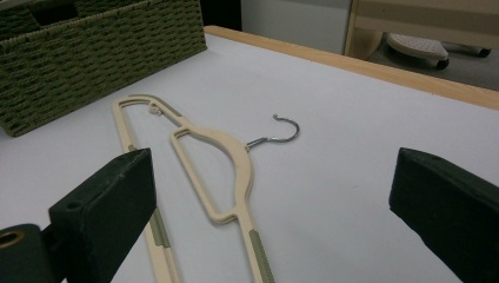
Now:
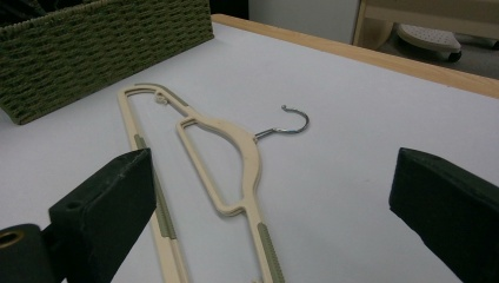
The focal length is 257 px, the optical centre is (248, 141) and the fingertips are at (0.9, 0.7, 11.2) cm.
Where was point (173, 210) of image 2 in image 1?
[167, 219]
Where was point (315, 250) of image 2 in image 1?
[307, 255]
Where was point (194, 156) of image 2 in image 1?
[187, 165]
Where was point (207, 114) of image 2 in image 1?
[200, 124]
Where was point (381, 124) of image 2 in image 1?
[370, 131]
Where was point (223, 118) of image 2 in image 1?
[215, 128]
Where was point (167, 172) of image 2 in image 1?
[161, 182]
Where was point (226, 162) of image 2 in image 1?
[219, 170]
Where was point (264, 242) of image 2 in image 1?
[255, 248]
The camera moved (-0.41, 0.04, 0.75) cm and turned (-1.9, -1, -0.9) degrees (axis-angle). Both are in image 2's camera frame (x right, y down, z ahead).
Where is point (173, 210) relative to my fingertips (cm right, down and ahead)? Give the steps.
Match in image 1: (167, 219)
Lens distortion: small
Corrected for the turn = (167, 219) rotated by (1.9, 1, 0.9) degrees = (172, 208)
Disparity in y = 208 − 210 = -2 px, too small to triangulate
Depth by eye ≈ 24.2 cm
Right of the camera = (x − centre x) × depth / focal length = (173 − 248) × 24.2 / 257 = -7.1 cm
Down from the camera = (y − centre y) × depth / focal length = (210 − 141) × 24.2 / 257 = 6.5 cm
From the fingertips = (right, down, depth) − fingertips = (-7.1, 6.5, 24.2) − (0.9, 0.7, 11.2) = (-8.0, 5.8, 13.0) cm
Would closing now pinch that exact spot? no
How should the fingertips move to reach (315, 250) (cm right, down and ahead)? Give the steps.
Match in image 1: (307, 255)
Lens distortion: small
Corrected for the turn = (307, 255) rotated by (1.9, 1, 0.9) degrees = (309, 246)
Disparity in x = 309 − 315 = -6 px, too small to triangulate
Depth by eye ≈ 20.3 cm
Right of the camera = (x − centre x) × depth / focal length = (315 − 248) × 20.3 / 257 = 5.3 cm
Down from the camera = (y − centre y) × depth / focal length = (250 − 141) × 20.3 / 257 = 8.6 cm
From the fingertips = (right, down, depth) − fingertips = (5.3, 8.6, 20.3) − (0.9, 0.7, 11.2) = (4.4, 7.9, 9.1) cm
Would closing now pinch that exact spot? no
